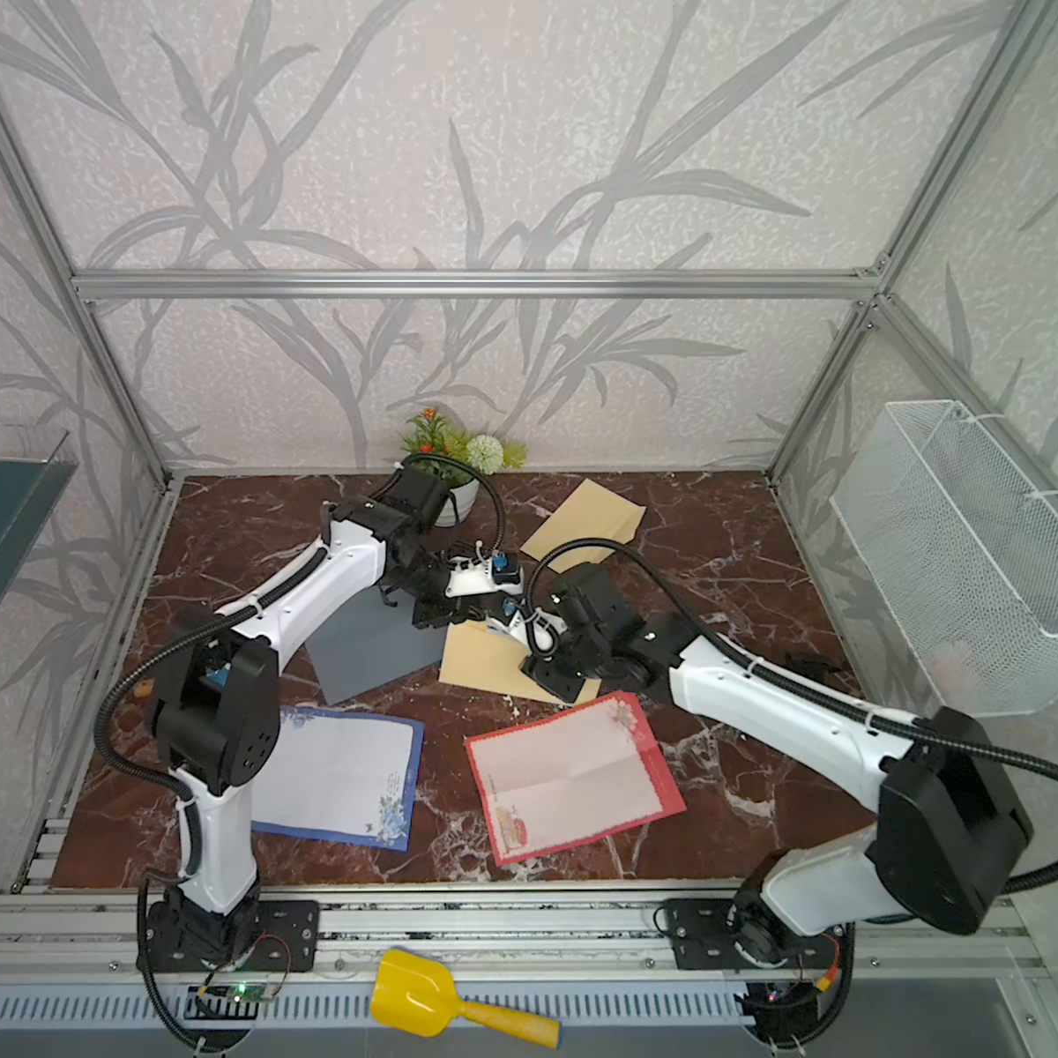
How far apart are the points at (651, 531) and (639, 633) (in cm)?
55.8
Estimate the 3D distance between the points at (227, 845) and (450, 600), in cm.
34.2
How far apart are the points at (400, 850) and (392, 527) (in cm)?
43.8
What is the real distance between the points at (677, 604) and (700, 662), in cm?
6.6
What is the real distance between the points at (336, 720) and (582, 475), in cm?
64.2
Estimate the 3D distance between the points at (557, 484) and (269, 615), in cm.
78.5
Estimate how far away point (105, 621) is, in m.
1.08
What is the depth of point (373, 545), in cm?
63.0
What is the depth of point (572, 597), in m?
0.67
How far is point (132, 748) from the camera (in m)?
0.90
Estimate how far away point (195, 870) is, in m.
0.60
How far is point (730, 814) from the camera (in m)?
0.84
